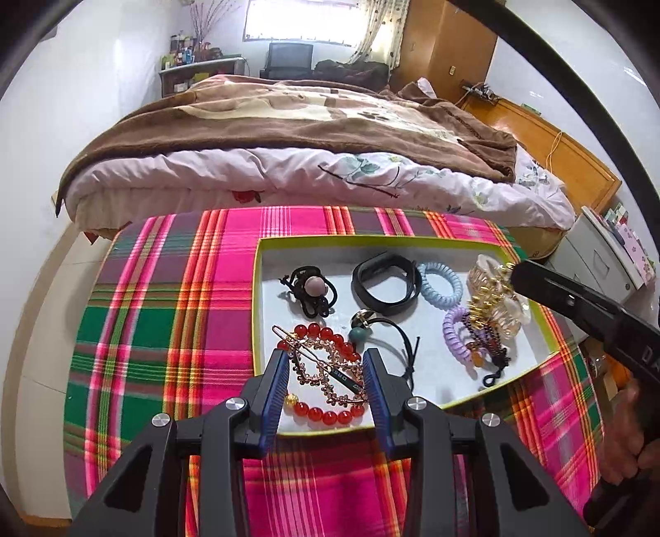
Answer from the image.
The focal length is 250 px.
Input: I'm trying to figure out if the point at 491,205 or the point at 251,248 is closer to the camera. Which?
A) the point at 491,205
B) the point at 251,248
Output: B) the point at 251,248
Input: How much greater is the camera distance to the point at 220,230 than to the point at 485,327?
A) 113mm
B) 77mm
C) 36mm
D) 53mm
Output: D) 53mm
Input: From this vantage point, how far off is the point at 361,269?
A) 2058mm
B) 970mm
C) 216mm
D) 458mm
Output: C) 216mm
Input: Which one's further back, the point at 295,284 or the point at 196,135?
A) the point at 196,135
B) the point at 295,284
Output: A) the point at 196,135
